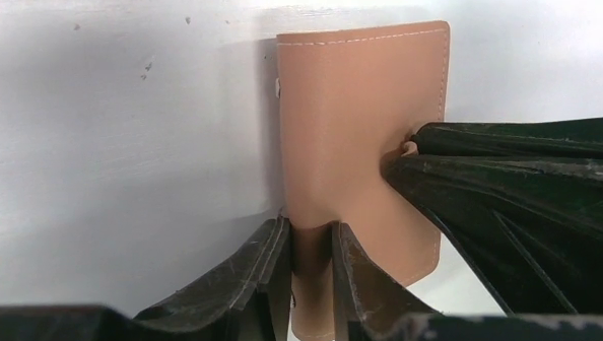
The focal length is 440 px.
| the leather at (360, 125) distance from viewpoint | 141mm |
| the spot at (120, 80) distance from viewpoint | 120mm |
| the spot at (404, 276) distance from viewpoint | 177mm |
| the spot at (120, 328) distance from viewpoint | 36mm |
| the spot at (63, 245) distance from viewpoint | 122mm |
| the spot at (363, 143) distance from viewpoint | 144mm |
